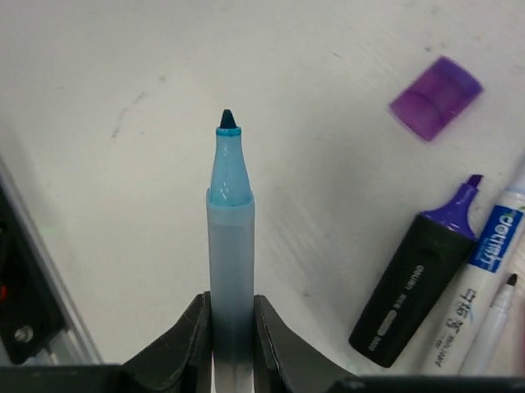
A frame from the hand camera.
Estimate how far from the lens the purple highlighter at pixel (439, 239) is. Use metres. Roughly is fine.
0.17 metres
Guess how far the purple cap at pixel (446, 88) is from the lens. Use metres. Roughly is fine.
0.17 metres
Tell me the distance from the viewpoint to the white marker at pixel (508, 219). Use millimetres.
159 millimetres
